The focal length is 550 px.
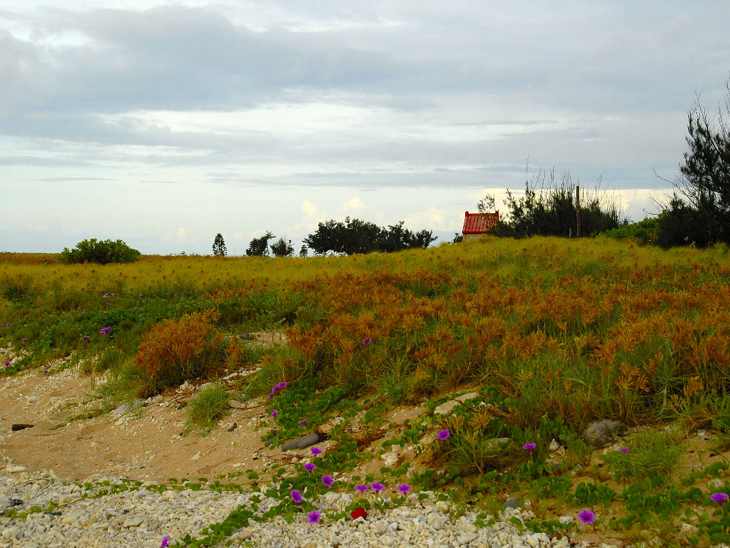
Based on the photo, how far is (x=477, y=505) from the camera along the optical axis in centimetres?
296

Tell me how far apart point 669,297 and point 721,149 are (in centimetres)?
1394

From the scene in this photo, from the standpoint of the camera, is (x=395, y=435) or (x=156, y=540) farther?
(x=395, y=435)

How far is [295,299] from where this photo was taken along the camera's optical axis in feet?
26.2

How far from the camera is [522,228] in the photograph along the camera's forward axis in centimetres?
2342

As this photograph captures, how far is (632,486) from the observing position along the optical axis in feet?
8.84

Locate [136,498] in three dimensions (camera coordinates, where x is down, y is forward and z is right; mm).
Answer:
(1402, 3476, -1426)

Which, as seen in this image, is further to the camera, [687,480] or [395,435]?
[395,435]

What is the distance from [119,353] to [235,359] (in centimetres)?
193

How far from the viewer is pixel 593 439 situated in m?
3.28

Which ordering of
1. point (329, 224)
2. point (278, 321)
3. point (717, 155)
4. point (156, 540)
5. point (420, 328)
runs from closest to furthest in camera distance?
point (156, 540) < point (420, 328) < point (278, 321) < point (717, 155) < point (329, 224)

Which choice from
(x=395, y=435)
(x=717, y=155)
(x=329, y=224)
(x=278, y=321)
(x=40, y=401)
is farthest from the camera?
(x=329, y=224)

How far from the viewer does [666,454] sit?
9.41 feet

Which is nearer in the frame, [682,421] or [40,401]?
[682,421]

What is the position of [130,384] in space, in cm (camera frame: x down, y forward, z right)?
(115, 575, -243)

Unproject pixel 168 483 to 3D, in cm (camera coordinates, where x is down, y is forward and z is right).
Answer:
(142, 377, -133)

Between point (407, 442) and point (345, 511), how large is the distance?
76 centimetres

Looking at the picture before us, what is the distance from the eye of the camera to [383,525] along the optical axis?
2.86 m

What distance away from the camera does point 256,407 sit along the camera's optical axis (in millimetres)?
4918

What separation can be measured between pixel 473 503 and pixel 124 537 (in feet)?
6.12

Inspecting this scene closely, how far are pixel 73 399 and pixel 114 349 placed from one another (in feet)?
2.91

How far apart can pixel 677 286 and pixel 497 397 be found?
4841 mm

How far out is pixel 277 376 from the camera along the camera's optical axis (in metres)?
5.11
